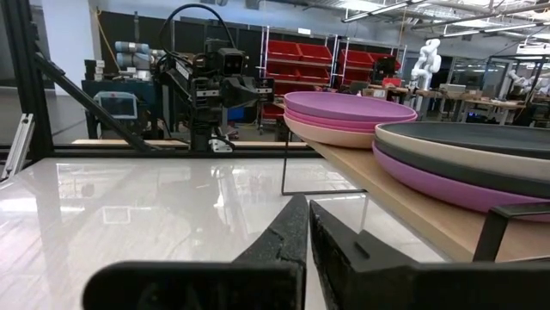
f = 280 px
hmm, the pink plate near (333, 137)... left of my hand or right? right
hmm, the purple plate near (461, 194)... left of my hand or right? right
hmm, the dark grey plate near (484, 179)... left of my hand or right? right
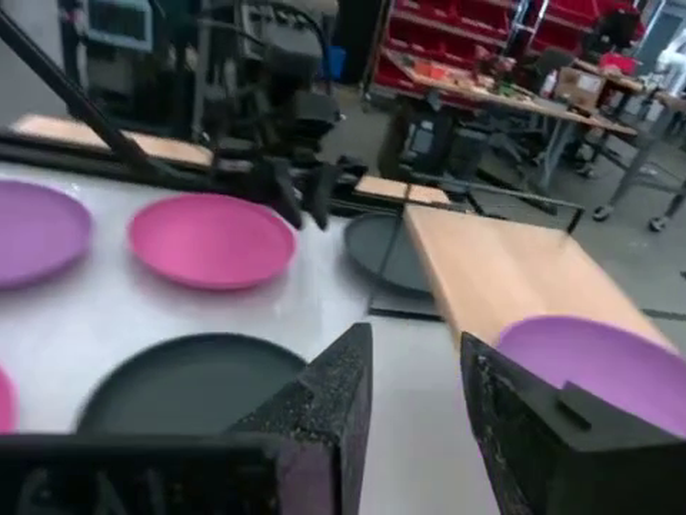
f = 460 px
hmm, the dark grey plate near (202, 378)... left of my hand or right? left
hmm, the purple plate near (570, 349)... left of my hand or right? right
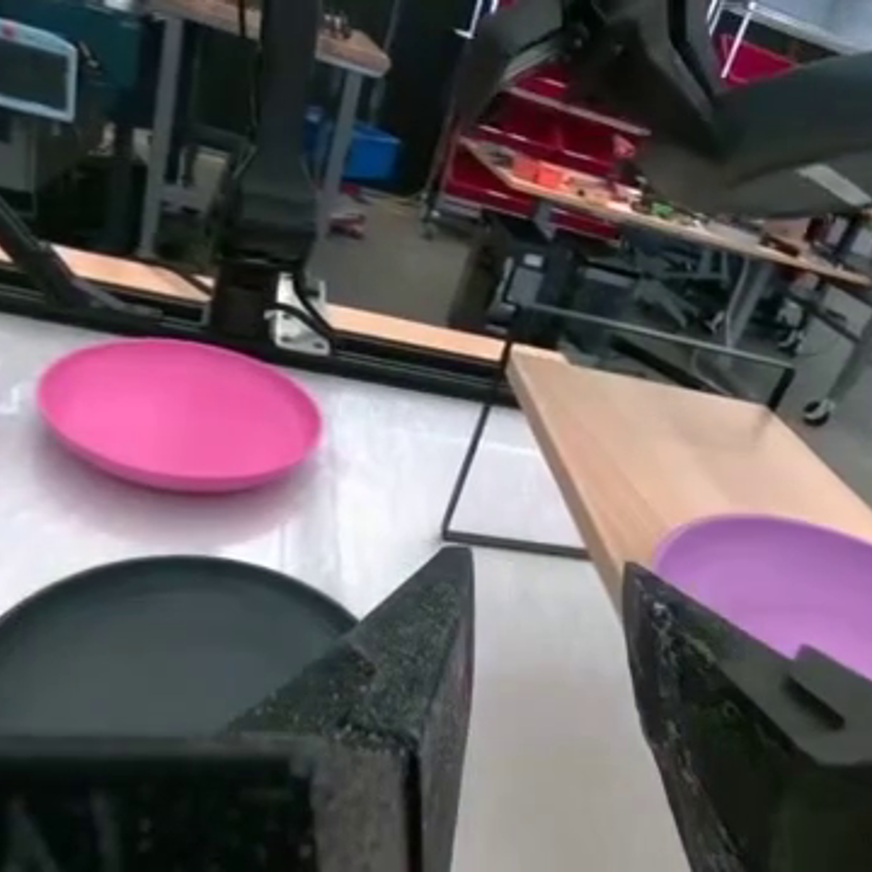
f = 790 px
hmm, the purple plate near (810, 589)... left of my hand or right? right
